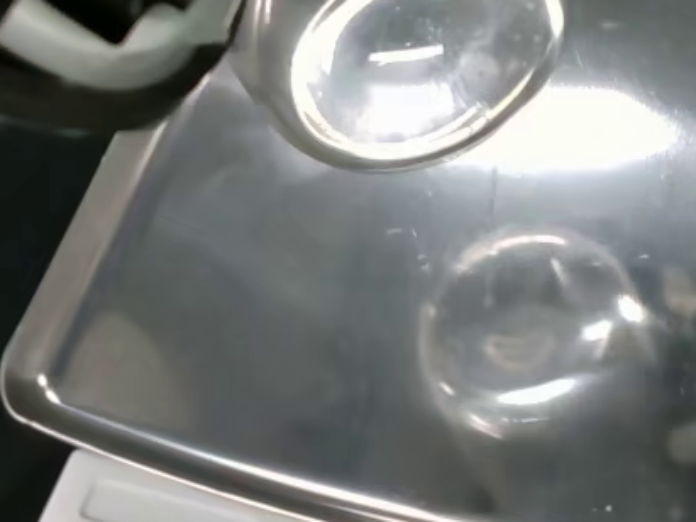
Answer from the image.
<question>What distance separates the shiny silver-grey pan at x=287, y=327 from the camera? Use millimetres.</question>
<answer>194</answer>
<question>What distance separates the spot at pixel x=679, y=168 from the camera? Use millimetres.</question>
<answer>184</answer>
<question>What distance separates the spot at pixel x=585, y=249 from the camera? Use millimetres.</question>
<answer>182</answer>
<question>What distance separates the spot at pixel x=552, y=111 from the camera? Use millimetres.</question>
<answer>200</answer>
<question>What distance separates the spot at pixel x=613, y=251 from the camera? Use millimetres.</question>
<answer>180</answer>
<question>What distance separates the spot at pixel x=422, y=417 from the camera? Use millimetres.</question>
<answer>174</answer>
